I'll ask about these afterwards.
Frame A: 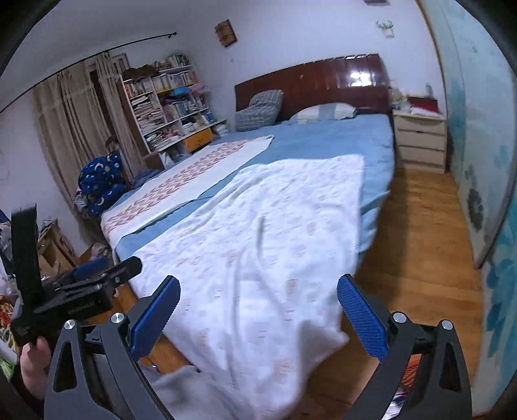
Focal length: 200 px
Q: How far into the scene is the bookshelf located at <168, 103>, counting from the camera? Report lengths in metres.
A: About 2.139 m from the camera.
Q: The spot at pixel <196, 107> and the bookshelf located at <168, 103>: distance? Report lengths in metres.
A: ~0.465 m
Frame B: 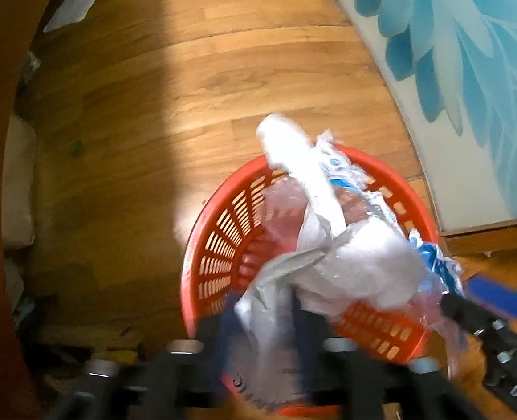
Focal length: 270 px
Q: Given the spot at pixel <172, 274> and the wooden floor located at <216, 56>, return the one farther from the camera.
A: Farther: the wooden floor located at <216, 56>
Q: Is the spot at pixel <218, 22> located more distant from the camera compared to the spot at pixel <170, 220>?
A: Yes
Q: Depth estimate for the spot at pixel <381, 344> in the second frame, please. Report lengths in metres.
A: Roughly 0.284 m.
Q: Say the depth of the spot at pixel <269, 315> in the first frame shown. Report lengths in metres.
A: About 0.264 m from the camera.
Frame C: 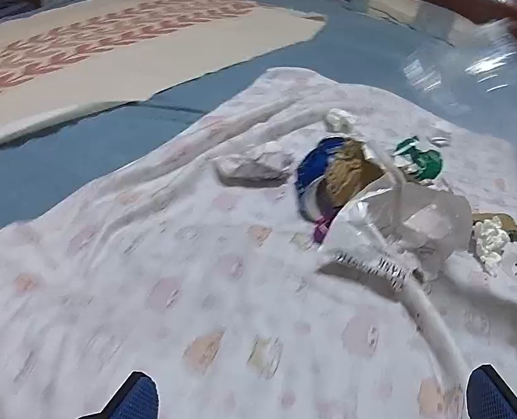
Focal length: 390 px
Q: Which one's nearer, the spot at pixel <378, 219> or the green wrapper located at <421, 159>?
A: The closer one is the spot at pixel <378, 219>.
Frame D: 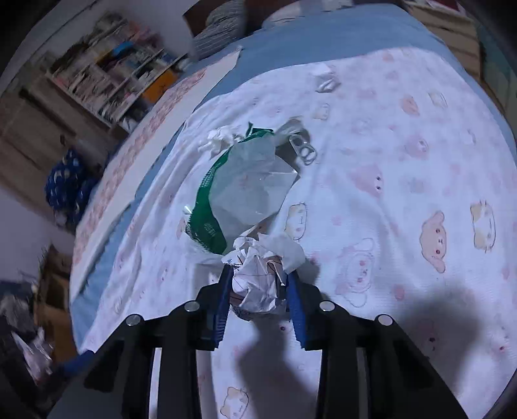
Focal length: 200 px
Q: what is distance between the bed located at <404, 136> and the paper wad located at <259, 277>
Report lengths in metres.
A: It comes to 0.155 m.
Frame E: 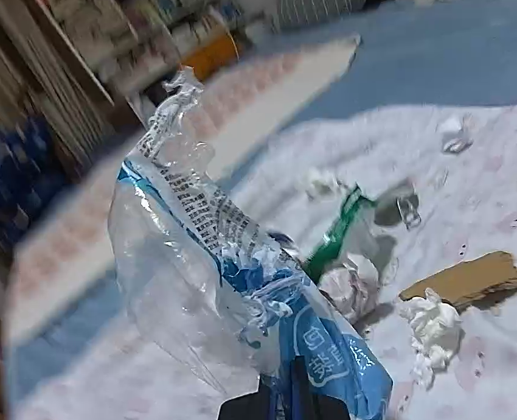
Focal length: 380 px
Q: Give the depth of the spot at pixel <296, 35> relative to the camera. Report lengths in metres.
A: Maybe 1.664 m.
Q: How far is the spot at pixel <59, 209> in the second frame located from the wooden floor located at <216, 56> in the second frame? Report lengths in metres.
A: Close to 0.489 m.
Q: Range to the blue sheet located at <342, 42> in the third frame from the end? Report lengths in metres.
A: Depth: 0.998 m.
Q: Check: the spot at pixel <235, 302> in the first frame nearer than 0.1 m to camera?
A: No
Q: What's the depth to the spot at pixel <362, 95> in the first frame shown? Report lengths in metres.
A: The spot at pixel <362, 95> in the first frame shown sits about 1.360 m away.
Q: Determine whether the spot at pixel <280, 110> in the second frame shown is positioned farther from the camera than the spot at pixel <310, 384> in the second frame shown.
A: Yes
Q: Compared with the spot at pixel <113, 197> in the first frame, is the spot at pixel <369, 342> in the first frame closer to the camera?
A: Yes
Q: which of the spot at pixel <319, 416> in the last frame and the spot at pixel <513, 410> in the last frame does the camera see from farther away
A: The more distant is the spot at pixel <513, 410> in the last frame.
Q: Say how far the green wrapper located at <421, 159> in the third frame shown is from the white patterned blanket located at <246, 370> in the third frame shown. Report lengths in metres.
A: Roughly 0.296 m in a straight line.
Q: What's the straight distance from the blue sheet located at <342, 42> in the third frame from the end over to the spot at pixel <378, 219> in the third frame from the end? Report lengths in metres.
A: Estimated: 0.845 m.
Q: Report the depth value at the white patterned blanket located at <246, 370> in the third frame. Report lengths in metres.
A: About 0.209 m from the camera.
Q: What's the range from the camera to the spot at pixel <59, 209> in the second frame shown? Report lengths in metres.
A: Its depth is about 0.474 m.
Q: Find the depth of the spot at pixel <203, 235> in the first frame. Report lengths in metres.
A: Roughly 0.534 m from the viewpoint.
